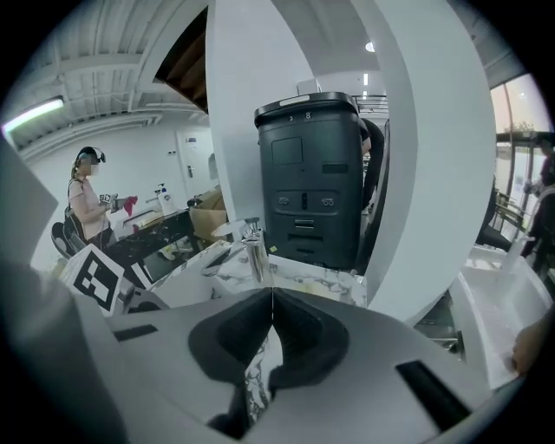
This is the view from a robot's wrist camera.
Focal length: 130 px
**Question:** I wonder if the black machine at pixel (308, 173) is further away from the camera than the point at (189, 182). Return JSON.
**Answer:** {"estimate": false}

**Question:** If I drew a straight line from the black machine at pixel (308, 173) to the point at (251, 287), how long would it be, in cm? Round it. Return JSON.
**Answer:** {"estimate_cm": 52}

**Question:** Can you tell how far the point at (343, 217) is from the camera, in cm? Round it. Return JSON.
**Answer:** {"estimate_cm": 59}

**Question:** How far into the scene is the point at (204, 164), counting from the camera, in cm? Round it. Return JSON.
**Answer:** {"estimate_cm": 296}

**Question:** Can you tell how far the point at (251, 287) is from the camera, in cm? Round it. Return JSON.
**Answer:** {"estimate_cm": 29}

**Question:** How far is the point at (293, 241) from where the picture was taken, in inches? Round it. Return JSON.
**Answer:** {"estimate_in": 30}

